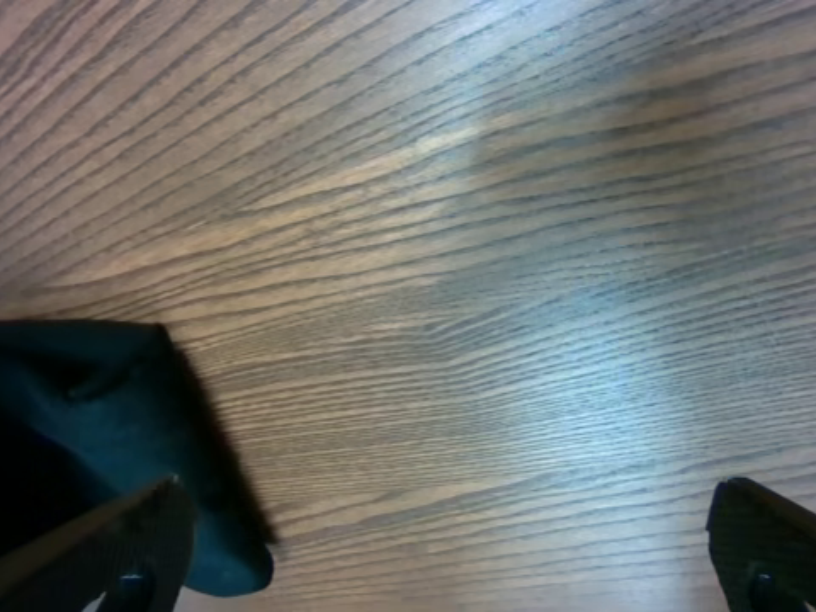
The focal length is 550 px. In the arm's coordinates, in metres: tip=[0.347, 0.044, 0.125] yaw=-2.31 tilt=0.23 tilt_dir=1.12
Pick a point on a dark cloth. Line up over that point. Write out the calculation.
Dark cloth: pixel (60, 410)
Spot straight below the gripper: (530, 233)
Offset right in the picture ≈ -0.229 m
Offset up in the picture ≈ -0.106 m
Picture right, in the arm's axes = (cos(yaw), sin(yaw)) = (cos(-2.31), sin(-2.31)) = (-0.674, -0.739)
Picture up, in the arm's axes = (-sin(yaw), cos(yaw)) = (0.739, -0.674)
Move = offset right × picture right + offset up × picture up = -0.229 × (-0.674, -0.739) + (-0.106) × (0.739, -0.674) = (0.076, 0.241) m
Goal = tip + move = (0.347, 0.044) + (0.076, 0.241) = (0.423, 0.285) m
Length of the move = √(0.076² + 0.241²) = 0.253 m
Lined up before the move (within 0.02 m)? 0.253 ≥ 0.02, so no
